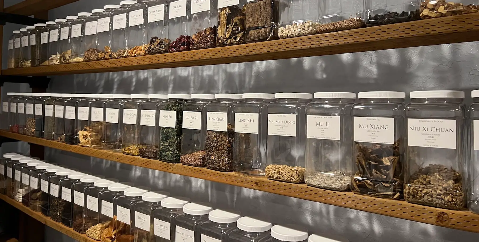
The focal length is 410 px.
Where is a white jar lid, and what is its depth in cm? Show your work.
Location: (437, 94)
Endpoints: (409, 94), (463, 94)
Span in pixels = 463 - 409 = 54 px
True span ≈ 11.2 cm
Depth = focal length · true span / span in pixels = 410 · 11.2 / 54 = 85.0 cm
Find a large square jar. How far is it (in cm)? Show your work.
Location: (436, 149)
Endpoints: (435, 90), (437, 206)
Span in pixels = √((437 - 435)² + (206 - 90)²) = 116 px
True span ≈ 23.5 cm
Depth = focal length · true span / span in pixels = 410 · 23.5 / 116 = 83.1 cm
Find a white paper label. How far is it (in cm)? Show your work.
Location: (431, 133)
Endpoints: (407, 131), (455, 134)
Span in pixels = √((455 - 407)² + (134 - 131)²) = 48 px
True span ≈ 9.5 cm
Depth = focal length · true span / span in pixels = 410 · 9.5 / 48 = 81.1 cm
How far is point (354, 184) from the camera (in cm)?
92.1
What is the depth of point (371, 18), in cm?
90.2
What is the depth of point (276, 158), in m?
1.07
